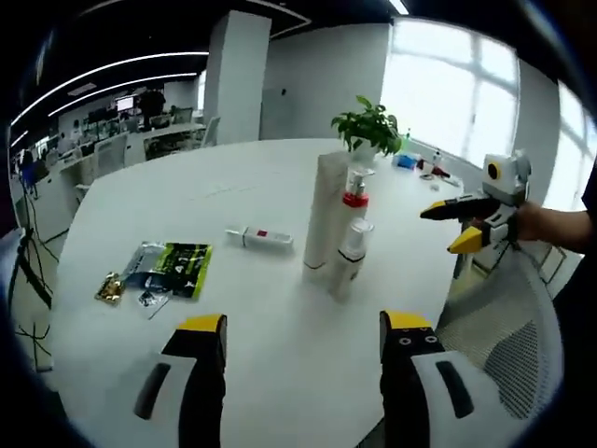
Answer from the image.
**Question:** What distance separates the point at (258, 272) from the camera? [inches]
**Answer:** 11.7 inches.

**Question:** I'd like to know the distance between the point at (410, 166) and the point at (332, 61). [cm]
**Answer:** 231.8 centimetres.

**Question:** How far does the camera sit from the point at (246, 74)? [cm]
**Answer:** 226.2 centimetres.

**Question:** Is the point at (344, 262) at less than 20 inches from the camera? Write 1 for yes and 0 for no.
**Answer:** 1

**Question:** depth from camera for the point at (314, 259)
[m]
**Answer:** 0.267 metres.

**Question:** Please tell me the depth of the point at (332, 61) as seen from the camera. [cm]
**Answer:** 217.8 centimetres.

